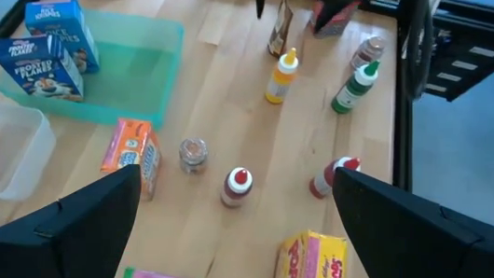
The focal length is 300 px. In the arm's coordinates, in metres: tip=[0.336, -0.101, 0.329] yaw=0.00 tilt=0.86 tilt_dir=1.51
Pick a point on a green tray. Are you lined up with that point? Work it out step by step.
Green tray: pixel (144, 81)
Where the gripper would land if lowered vertically: (198, 263)
Error right in the picture ≈ -0.099 m
Error up in the picture ≈ 0.291 m
Picture right, in the arm's axes = (cos(yaw), sin(yaw)) = (cos(0.00), sin(0.00)) = (1.000, 0.000)
Picture up, in the arm's axes = (-sin(yaw), cos(yaw)) = (0.000, 1.000)
Move = error right × picture right + error up × picture up = -0.099 × (1.000, 0.000) + 0.291 × (0.000, 1.000) = (-0.099, 0.291) m
Goal = tip + move = (0.336, -0.101) + (-0.099, 0.291) = (0.237, 0.190) m
Distance to move = √((-0.099)² + 0.291²) = 0.307 m
Lined up (within 0.02 m)? 0.307 ≥ 0.02, so no
